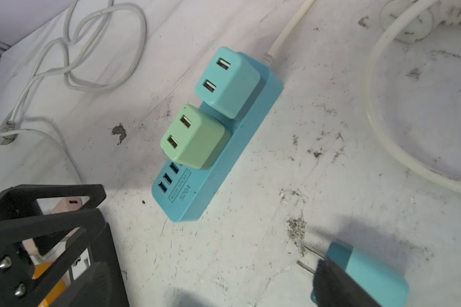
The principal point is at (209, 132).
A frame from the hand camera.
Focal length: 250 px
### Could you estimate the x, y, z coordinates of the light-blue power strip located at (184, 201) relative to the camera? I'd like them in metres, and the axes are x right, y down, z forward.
-0.022, 0.062, 0.235

